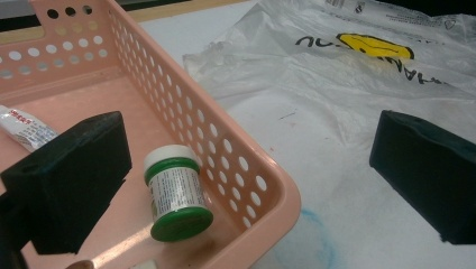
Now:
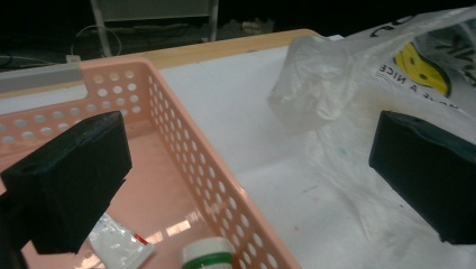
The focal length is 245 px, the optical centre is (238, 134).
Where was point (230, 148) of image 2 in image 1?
[204, 86]
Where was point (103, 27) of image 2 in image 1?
hidden
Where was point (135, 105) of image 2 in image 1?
[100, 48]
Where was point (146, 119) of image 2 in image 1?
[115, 64]
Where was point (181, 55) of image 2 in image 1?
[154, 13]
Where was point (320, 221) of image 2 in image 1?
[297, 142]
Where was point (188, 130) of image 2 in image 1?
[144, 47]
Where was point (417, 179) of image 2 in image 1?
on the gripper
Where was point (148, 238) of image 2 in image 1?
hidden
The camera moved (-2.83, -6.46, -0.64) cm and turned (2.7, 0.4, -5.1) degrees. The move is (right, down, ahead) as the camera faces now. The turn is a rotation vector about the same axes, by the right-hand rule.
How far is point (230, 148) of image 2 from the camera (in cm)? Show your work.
Match in image 1: (204, 86)
Lens distortion: small
With the camera's turn undone = (204, 86) rotated by (-2.7, -0.4, 5.1) degrees = (206, 95)
Parallax in y = 95 − 148 = -53 px
Pixels from centre = 95 − 134 = -39 px
Depth = (focal length × move down − pixels from centre × move ahead) ÷ parallax = (245 × (-6.46) − (-39) × (-0.64)) ÷ (-53) = (-1582.7 − 24.96) ÷ (-53) = -1607.66 ÷ (-53) = 30.3 cm
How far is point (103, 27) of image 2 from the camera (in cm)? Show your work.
Match in image 1: hidden, so can't triangulate
Depth ≈ 139.3 cm
